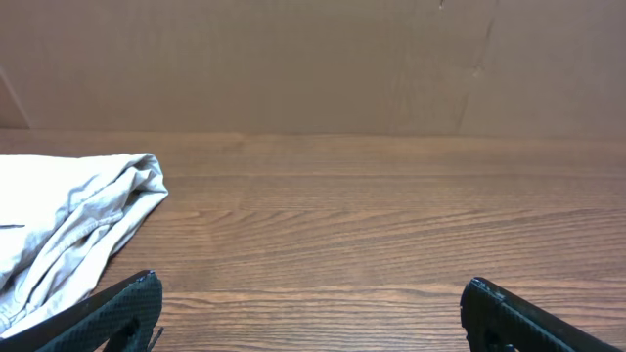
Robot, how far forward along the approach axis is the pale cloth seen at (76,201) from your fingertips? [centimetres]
19.4
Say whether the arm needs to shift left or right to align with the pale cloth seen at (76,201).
left
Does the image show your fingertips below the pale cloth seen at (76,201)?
yes
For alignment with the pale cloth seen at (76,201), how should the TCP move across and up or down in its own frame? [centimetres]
23.2 to the left, 8.5 down
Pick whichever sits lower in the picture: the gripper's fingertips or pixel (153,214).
the gripper's fingertips
